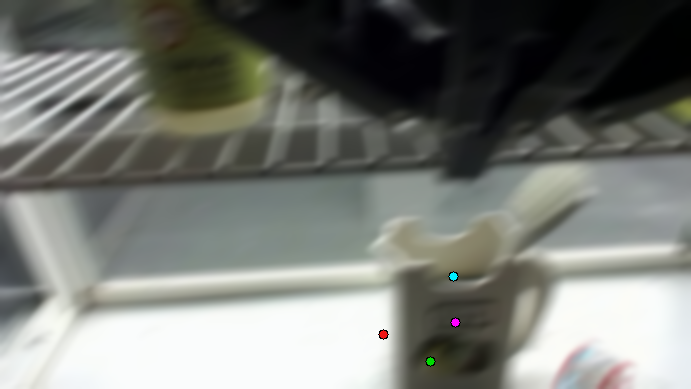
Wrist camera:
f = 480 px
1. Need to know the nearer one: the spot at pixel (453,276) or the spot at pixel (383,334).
the spot at pixel (453,276)
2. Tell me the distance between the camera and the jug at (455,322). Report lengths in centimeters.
Somewhere near 48.9 centimetres.
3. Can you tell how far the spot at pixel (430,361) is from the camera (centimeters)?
Estimated at 51.6 centimetres.
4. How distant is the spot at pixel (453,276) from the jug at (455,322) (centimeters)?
About 10.1 centimetres apart.
